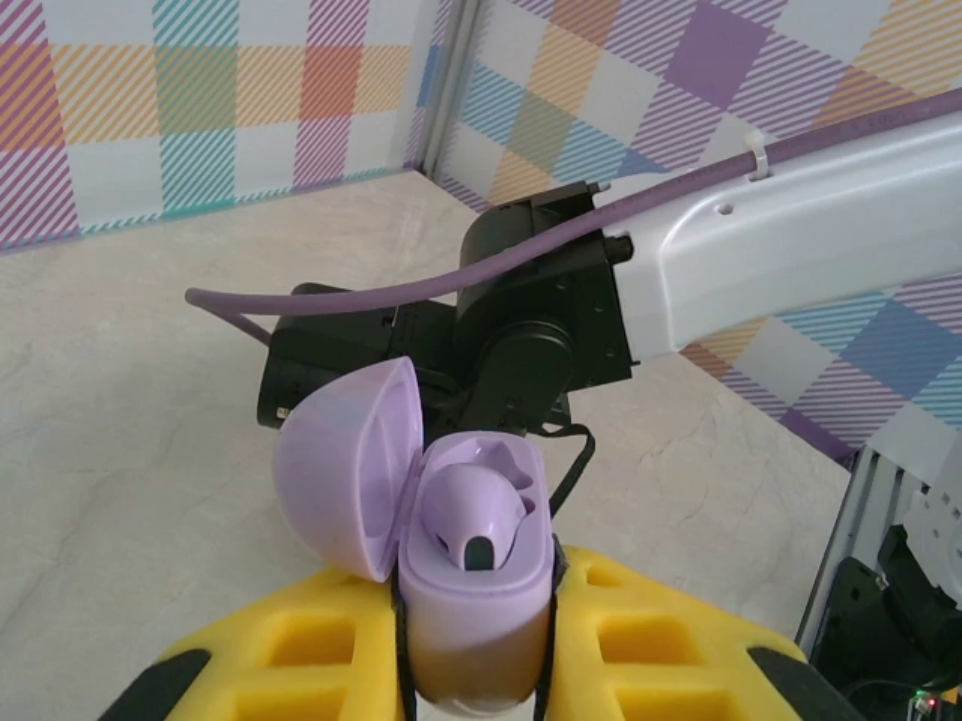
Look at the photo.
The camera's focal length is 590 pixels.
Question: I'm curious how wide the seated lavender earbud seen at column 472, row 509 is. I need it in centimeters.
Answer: Around 1.3 centimeters across.

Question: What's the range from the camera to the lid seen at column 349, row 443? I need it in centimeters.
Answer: I'd estimate 6.9 centimeters.

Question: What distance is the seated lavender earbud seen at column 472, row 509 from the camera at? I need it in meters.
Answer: About 0.072 meters from the camera.

